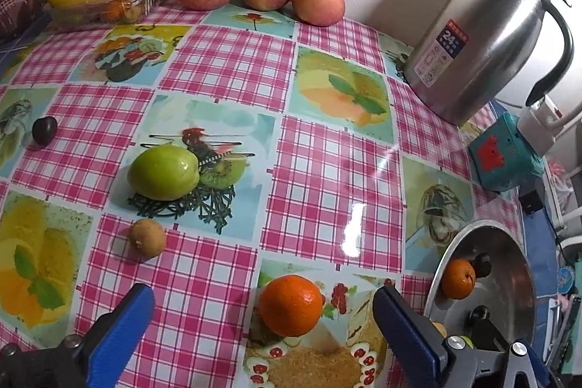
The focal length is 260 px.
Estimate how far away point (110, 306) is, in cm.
15.4
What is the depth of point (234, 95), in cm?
22.6
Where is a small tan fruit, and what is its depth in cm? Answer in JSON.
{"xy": [146, 234], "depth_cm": 15.4}
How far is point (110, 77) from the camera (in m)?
0.214
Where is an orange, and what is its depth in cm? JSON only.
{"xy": [291, 303], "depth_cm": 14.3}
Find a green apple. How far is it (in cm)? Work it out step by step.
Pixel: (165, 172)
Edges: (163, 144), (163, 201)
Apparent size = 201 − 144 = 57 px
Actual size ≈ 3.8 cm
Depth = focal length × actual size / apparent size = 260 × 3.8 / 57 = 17.3 cm
